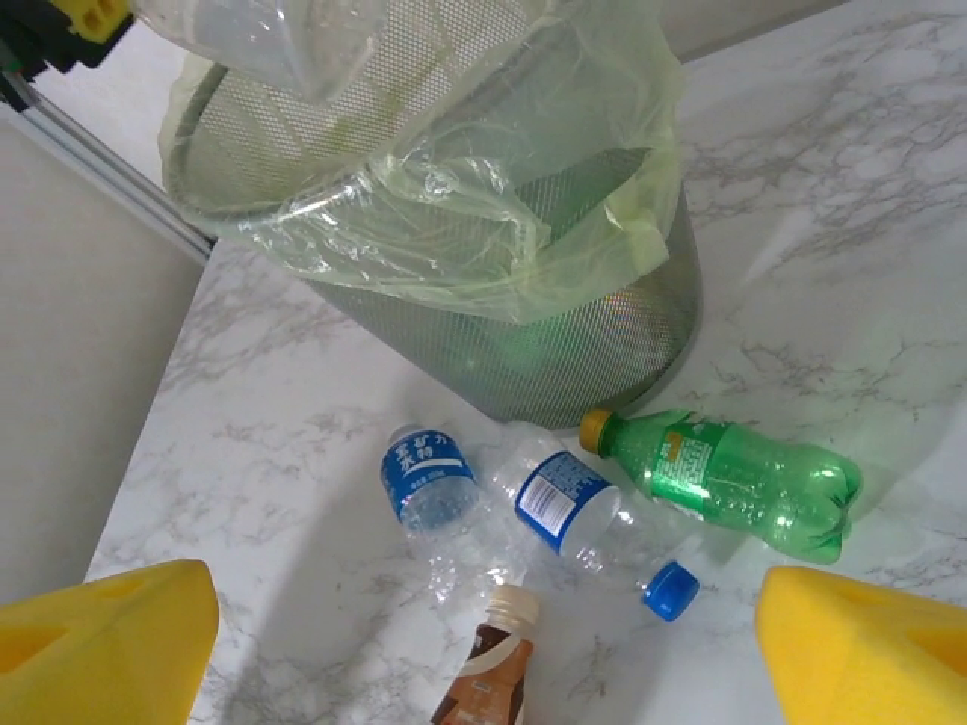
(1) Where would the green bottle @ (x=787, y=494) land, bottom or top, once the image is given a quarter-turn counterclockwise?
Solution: top
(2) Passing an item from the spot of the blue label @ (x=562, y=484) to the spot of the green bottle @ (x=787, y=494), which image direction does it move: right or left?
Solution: right
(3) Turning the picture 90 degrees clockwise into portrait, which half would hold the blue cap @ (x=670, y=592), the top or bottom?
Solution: bottom
